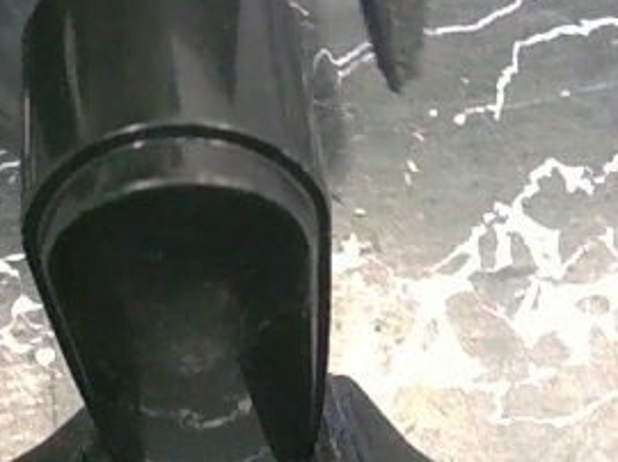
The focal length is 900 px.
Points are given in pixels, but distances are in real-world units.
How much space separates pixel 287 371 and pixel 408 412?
130mm

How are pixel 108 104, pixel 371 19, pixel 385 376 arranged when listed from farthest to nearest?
pixel 385 376, pixel 371 19, pixel 108 104

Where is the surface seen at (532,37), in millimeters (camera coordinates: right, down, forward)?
(58, -50, 240)

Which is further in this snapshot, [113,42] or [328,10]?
[328,10]

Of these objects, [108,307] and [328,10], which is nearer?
[108,307]

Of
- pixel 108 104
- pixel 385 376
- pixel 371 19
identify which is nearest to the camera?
pixel 108 104

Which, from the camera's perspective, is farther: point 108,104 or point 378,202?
point 378,202

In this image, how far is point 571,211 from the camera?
0.232 metres

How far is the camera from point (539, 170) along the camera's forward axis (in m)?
0.234

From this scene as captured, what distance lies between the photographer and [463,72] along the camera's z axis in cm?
23.7

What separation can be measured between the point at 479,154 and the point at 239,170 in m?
0.168

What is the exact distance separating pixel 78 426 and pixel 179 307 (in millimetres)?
36

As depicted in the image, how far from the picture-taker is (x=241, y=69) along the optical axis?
76 mm

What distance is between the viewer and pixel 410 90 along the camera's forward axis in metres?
0.235

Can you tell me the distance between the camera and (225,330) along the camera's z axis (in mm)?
88

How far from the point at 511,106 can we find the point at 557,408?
7.8 centimetres

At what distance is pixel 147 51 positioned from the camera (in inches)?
2.92

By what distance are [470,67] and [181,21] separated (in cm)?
17.1

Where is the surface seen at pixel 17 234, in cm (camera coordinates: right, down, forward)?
(-7.3, 0.1, 22.1)

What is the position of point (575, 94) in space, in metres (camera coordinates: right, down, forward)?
(0.069, -0.035, 0.238)

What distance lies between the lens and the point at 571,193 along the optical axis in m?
0.233

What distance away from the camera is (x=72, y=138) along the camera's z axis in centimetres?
7.2

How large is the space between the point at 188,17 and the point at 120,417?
47mm
